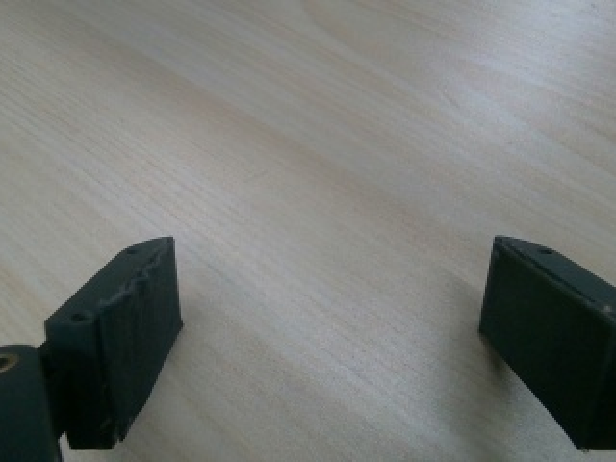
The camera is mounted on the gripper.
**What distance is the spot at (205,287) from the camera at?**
11 centimetres

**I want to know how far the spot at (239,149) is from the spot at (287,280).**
5 centimetres

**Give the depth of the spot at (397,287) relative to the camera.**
12 centimetres

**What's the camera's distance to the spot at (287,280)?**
12 centimetres

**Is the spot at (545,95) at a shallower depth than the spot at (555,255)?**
no

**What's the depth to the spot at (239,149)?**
14 centimetres

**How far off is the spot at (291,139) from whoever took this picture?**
14 centimetres

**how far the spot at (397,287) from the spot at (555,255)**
4 centimetres

